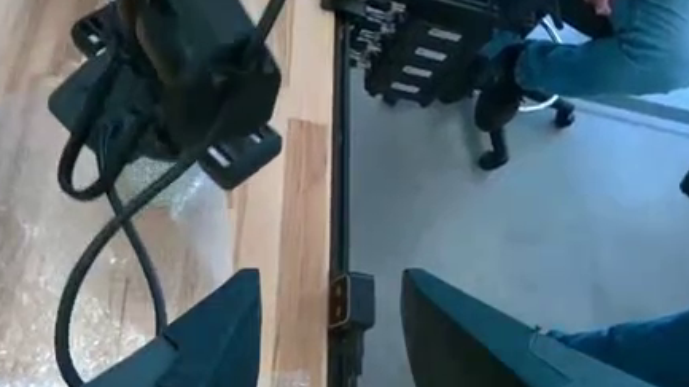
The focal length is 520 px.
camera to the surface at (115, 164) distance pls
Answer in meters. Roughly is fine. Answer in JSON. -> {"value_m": 0.32}
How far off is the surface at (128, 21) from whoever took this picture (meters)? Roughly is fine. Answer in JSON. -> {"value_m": 0.26}
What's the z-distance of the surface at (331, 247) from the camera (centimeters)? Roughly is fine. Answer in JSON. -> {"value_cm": 51}
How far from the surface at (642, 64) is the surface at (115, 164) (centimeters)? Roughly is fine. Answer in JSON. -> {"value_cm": 112}
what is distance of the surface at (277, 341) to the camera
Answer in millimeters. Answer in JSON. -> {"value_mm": 457}
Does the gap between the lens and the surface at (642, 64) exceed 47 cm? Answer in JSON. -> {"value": true}
